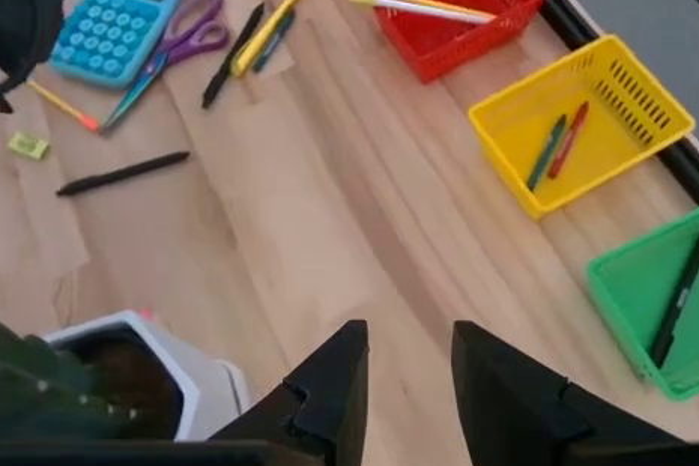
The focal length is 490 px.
The distance between the camera and the black pen near x=681, y=296 comes out to 40.0 centimeters.
In camera coordinates, the yellow bin crayons near x=570, y=137 have a depth of 45.7 centimeters.
I need to move sideways to line up with the black pen near x=681, y=296, and the move is 24.7 centimeters right.
